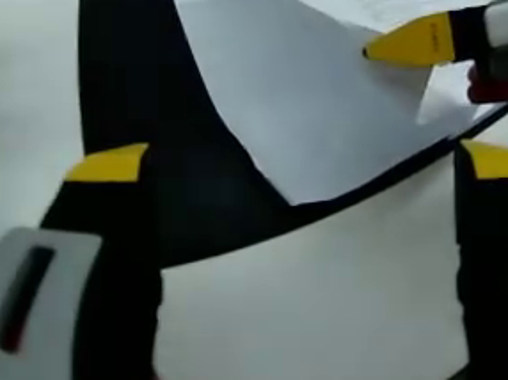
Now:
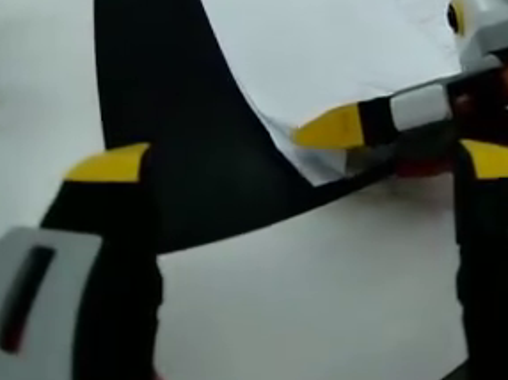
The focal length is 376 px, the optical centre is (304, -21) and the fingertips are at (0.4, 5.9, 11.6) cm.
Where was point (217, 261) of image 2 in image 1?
[215, 275]
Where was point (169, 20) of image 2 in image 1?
[152, 46]
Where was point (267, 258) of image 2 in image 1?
[264, 272]
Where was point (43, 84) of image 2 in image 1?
[29, 107]
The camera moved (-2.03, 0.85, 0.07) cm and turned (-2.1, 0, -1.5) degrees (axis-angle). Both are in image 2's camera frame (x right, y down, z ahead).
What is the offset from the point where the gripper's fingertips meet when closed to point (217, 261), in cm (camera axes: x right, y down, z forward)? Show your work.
Match in image 1: (215, 275)
Lens distortion: too large to triangulate
Depth ≈ 16.4 cm
Right of the camera ≈ -5.0 cm
Down from the camera ≈ 16.1 cm
Offset = (right, down, depth) - fingertips = (-5.0, 16.1, 16.4) - (0.4, 5.9, 11.6) = (-5.4, 10.2, 4.8) cm
If I closed now, would that point be between the fingertips? no
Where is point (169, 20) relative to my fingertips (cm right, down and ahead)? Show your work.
Match in image 1: (152, 46)
Lens distortion: too large to triangulate
Depth ≈ 33.3 cm
Right of the camera ≈ -12.6 cm
Down from the camera ≈ 3.9 cm
Offset = (right, down, depth) - fingertips = (-12.6, 3.9, 33.3) - (0.4, 5.9, 11.6) = (-13.0, -2.0, 21.7) cm
If I closed now, would that point be between the fingertips? no
